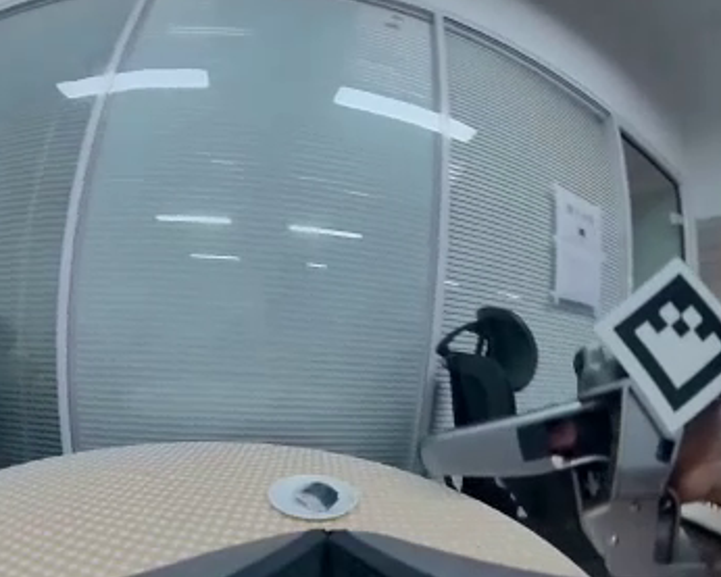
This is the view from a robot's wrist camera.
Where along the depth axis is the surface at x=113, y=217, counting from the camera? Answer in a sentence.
From the look of it, the surface at x=113, y=217 is 29.2 inches from the camera.
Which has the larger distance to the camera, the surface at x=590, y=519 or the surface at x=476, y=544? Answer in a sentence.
As for the surface at x=590, y=519 and the surface at x=476, y=544, the farther away is the surface at x=476, y=544.
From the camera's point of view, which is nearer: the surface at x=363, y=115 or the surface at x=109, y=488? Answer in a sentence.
Between the surface at x=363, y=115 and the surface at x=109, y=488, the one closer to the camera is the surface at x=109, y=488.
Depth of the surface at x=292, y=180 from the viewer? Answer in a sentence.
The estimated depth of the surface at x=292, y=180 from the camera is 35.9 inches.
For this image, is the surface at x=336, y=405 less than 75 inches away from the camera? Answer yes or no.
yes
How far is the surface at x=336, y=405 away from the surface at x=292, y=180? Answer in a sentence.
The direct distance between the surface at x=336, y=405 and the surface at x=292, y=180 works out to 26.2 inches.
